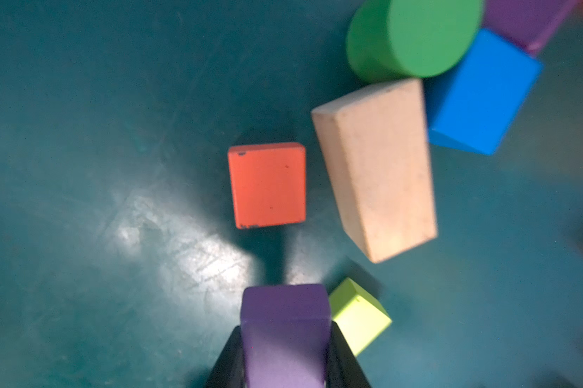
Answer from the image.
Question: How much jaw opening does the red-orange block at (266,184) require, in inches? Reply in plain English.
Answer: The physical width of the red-orange block at (266,184) comes out to 1.2in.

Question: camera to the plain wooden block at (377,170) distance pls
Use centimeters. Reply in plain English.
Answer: In camera coordinates, the plain wooden block at (377,170) has a depth of 8.4cm.

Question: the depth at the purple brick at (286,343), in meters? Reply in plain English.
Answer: The camera is separated from the purple brick at (286,343) by 0.078m.

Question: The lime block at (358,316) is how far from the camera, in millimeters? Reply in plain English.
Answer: The estimated depth of the lime block at (358,316) from the camera is 124mm.

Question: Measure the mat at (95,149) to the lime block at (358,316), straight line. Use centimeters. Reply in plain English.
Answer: distance from the mat at (95,149) to the lime block at (358,316) is roughly 14.1cm

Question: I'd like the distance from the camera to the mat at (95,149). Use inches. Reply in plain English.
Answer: The mat at (95,149) is at a depth of 3.7in.

